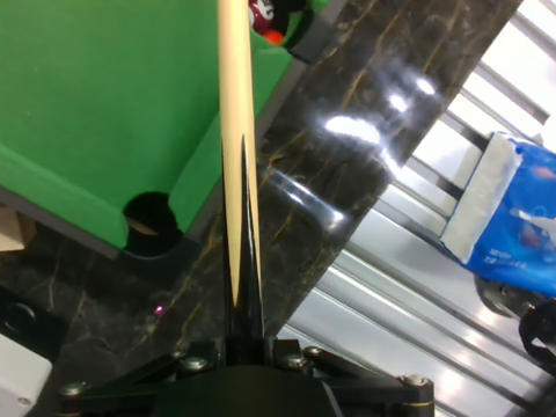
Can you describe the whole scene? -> A pale wooden cue with a dark lower section extends up from a black gripper at the bottom of the view. Behind it is the corner of a pool table with green cloth, dark marbled edging and balls in a pocket. To the right, a blue and white packet rests on a shiny, ridged silver surface.
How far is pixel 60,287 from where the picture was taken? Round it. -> 15 inches.
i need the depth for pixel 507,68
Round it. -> 15 inches.
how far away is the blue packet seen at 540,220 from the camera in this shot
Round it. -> 14 inches.
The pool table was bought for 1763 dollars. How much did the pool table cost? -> The pool table cost 1763 dollars.
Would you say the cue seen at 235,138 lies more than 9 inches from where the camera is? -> Nope.
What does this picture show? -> It shows a close view of part of a pool table with a wooden cue above it, next to a ridged metallic surface with a packet on it.
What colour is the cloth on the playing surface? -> Bright green
